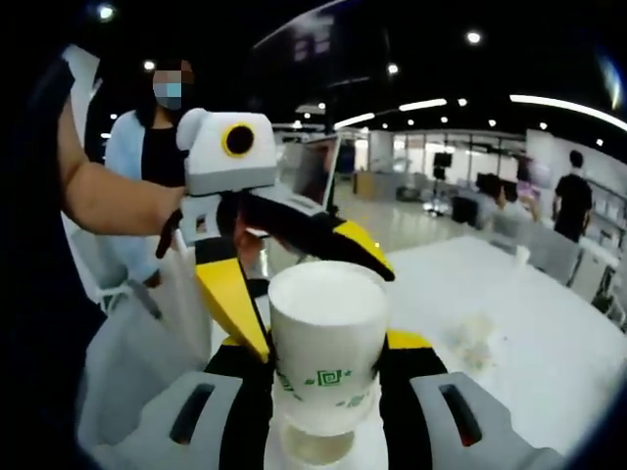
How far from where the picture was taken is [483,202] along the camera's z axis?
125.17 inches

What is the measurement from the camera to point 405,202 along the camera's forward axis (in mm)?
5561

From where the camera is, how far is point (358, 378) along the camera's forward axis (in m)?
0.078

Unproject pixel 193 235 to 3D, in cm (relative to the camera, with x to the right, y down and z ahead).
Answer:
(-7.9, -0.1, 10.9)

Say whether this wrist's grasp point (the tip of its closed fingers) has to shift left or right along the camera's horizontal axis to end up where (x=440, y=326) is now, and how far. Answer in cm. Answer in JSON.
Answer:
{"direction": "right", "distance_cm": 25.2}

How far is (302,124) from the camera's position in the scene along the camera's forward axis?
5.647m

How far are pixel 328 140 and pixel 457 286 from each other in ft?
1.912

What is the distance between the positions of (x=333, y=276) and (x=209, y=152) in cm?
12.2

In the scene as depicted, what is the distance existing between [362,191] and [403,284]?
5191mm

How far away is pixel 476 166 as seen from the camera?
4242mm

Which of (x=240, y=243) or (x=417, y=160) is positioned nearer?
(x=240, y=243)

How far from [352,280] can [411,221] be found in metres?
4.341

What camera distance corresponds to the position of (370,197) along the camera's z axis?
528.5 cm

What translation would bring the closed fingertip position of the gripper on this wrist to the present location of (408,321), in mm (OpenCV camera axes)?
(179, 135, 287)

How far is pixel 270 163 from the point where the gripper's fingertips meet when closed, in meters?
0.133

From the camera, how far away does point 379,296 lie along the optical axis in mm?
81

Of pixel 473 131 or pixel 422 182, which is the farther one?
pixel 422 182

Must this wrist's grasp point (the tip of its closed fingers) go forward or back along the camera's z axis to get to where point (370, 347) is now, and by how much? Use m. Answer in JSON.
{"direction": "back", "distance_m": 0.052}

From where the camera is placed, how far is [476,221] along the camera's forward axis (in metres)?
3.366

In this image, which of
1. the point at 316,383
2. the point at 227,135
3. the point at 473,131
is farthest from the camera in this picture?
the point at 473,131

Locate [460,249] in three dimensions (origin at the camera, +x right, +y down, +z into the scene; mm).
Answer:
(613, 53, 783)

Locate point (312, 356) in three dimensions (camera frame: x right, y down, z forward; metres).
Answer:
(-0.005, 0.047, 0.072)

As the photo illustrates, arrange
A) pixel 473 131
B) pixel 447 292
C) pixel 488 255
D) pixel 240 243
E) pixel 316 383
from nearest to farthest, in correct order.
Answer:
pixel 316 383
pixel 240 243
pixel 447 292
pixel 488 255
pixel 473 131

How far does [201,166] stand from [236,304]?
4.12 inches

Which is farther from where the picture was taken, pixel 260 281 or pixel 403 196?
pixel 403 196

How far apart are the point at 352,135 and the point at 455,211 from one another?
376.3cm

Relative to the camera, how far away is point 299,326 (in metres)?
0.070
